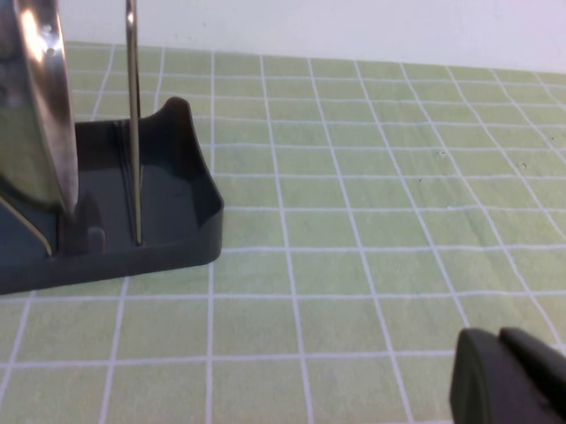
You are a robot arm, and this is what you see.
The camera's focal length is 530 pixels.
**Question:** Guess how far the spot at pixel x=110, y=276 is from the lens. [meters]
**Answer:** 0.377

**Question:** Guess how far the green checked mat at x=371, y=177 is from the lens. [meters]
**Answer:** 0.497

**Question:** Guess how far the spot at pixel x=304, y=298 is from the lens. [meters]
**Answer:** 0.381

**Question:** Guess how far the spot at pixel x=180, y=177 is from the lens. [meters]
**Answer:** 0.464

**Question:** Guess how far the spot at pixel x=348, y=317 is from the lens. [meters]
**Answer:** 0.372

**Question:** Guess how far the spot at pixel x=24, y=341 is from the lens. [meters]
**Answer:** 0.335

